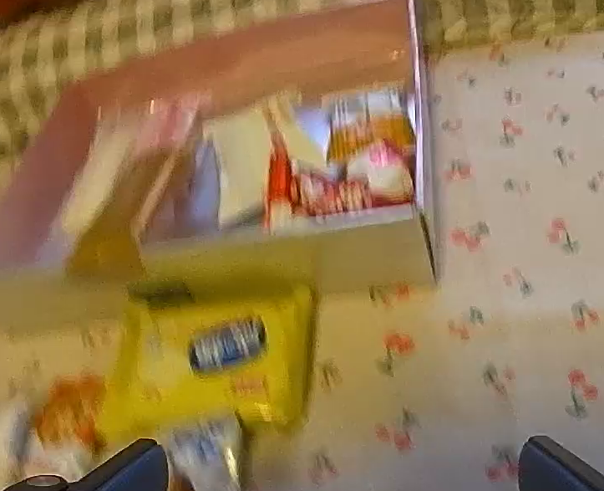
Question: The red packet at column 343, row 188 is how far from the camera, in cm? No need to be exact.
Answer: 28

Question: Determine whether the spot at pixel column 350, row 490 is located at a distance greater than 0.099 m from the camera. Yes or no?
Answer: yes

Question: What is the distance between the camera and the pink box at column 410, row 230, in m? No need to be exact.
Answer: 0.24

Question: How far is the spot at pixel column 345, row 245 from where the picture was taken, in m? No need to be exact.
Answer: 0.25

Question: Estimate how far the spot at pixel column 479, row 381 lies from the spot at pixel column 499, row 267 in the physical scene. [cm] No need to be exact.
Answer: 6

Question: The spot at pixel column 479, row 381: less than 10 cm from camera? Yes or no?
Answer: no

